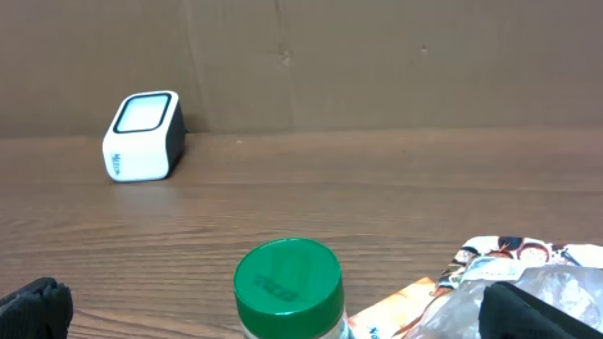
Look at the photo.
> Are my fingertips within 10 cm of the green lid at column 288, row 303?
no
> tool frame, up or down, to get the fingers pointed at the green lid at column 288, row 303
down
